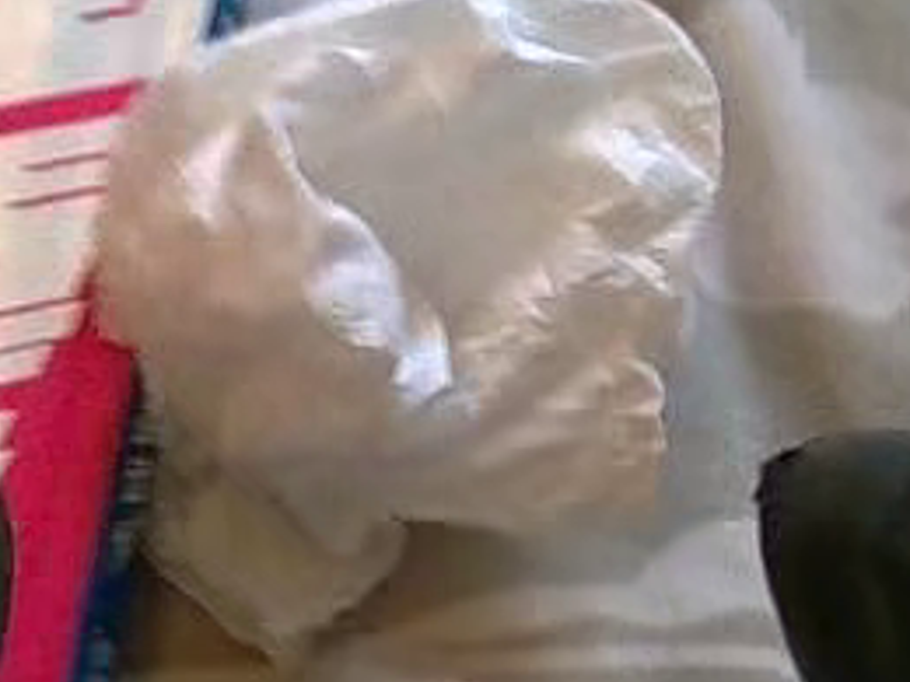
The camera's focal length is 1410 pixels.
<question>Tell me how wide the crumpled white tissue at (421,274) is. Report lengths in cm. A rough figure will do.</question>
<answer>approx. 6 cm</answer>
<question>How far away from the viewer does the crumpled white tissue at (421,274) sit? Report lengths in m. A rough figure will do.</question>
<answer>approx. 0.12 m</answer>
